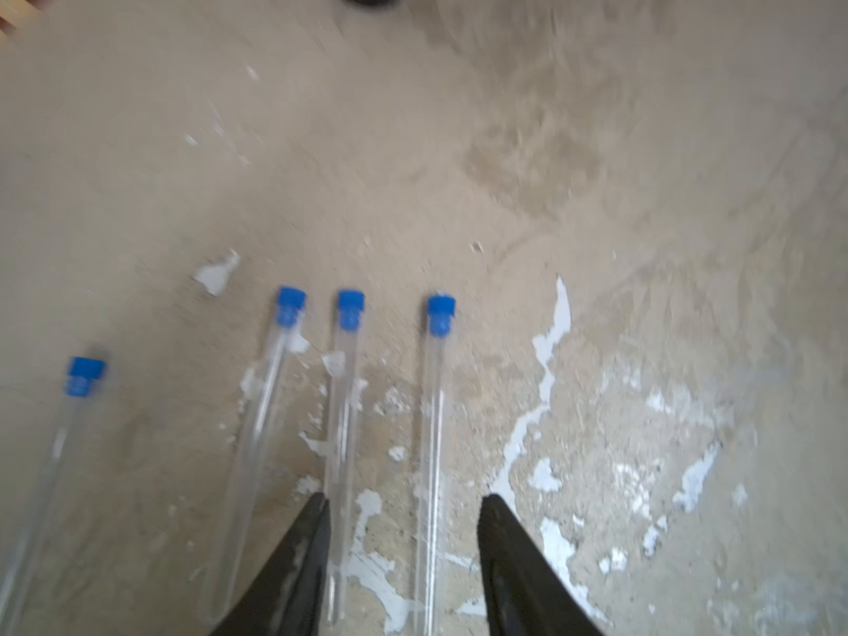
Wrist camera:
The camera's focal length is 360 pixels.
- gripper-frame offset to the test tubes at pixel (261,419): left: 82 mm, down: 54 mm, forward: 94 mm
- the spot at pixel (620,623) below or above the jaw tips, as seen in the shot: below
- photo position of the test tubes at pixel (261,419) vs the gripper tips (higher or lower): higher
